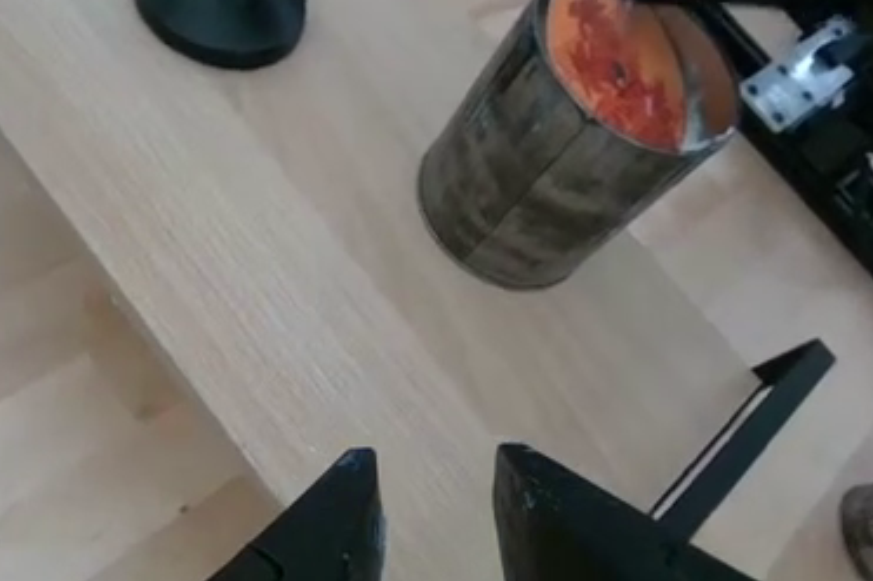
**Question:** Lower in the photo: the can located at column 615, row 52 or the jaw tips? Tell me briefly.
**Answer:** In the photo, the jaw tips appear lower than the can located at column 615, row 52.

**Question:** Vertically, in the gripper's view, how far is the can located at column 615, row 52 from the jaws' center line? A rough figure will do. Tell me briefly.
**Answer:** Should be 6 centimetres up.

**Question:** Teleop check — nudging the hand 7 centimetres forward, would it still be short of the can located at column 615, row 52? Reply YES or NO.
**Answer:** YES

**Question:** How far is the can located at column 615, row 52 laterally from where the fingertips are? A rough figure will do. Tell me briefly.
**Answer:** About 7 centimetres to the right.

